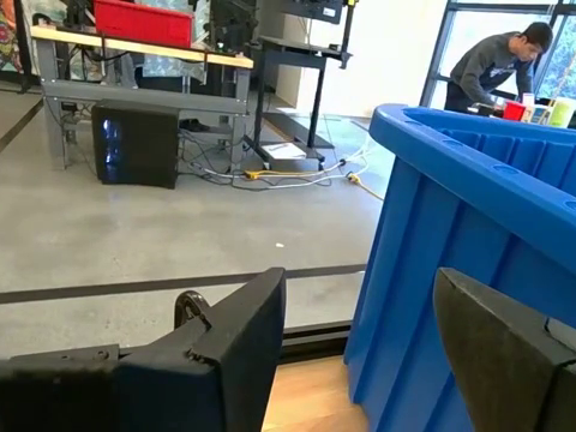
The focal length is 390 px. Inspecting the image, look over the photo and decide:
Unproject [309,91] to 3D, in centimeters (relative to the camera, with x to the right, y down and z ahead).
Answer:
(28.1, -158.4, 496.1)

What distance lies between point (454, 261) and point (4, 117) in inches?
154.18

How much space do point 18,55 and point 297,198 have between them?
3.219 metres

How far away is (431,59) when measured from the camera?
466.1cm

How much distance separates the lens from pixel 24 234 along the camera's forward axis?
1.894 meters

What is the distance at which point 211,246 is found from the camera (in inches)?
79.33

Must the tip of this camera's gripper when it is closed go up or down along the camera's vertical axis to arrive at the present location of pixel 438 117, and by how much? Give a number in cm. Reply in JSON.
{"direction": "up", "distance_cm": 8.6}

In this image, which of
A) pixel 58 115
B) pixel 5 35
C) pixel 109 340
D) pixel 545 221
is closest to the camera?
pixel 545 221

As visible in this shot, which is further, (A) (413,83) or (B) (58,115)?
(A) (413,83)

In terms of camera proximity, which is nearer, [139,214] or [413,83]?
[139,214]

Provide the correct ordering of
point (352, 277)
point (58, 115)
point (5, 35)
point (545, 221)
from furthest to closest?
point (5, 35) > point (58, 115) > point (352, 277) > point (545, 221)

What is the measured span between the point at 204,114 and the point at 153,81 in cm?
66.8

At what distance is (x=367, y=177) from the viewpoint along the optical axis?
3330 mm

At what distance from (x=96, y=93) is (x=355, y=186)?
186.8 cm

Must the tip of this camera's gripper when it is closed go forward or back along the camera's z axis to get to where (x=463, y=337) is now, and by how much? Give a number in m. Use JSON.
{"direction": "back", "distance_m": 0.025}

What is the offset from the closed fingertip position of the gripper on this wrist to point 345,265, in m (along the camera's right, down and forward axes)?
(0.284, 0.242, 1.916)

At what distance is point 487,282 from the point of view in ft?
0.518

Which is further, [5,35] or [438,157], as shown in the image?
[5,35]

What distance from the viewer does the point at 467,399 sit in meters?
0.082

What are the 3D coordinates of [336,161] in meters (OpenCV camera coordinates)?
(0.450, -0.495, 3.512)

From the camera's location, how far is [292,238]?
220.2 centimetres

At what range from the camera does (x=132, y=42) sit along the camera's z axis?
2311 mm

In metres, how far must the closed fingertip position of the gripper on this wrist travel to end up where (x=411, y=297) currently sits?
0.123

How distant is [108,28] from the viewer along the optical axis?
2.303 metres

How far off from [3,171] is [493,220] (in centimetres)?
289.0

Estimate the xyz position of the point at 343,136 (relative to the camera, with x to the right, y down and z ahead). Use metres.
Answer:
(0.652, -0.917, 4.436)

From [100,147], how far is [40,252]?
834 millimetres
